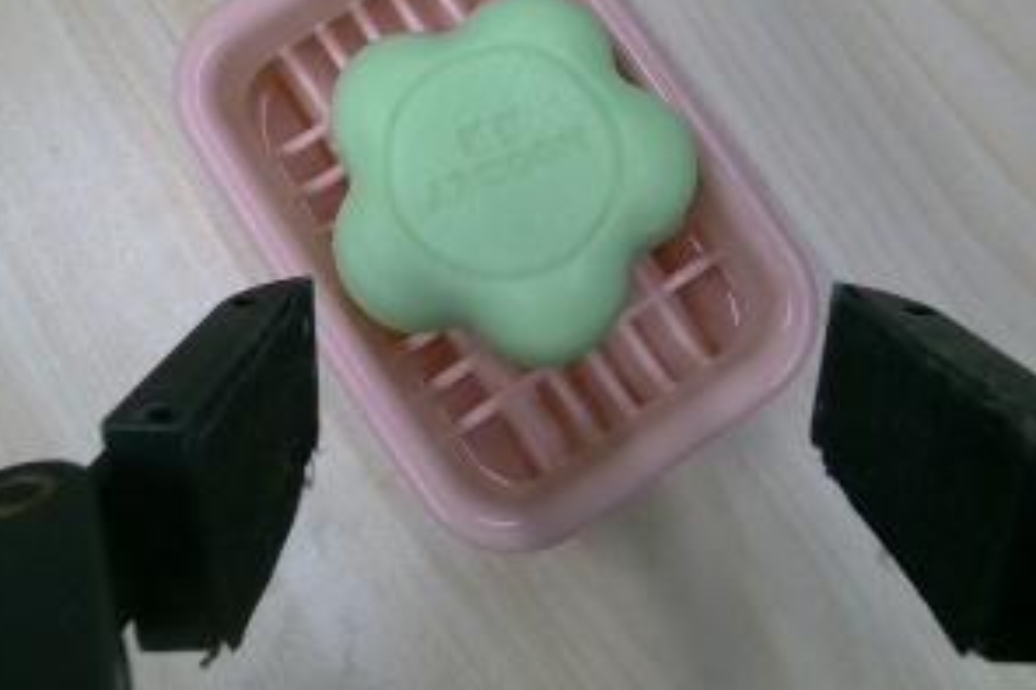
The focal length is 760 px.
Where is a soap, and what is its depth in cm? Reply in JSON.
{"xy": [505, 152], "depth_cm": 12.4}
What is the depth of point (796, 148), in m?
0.176
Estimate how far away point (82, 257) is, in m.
0.178
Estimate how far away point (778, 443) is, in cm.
17.1
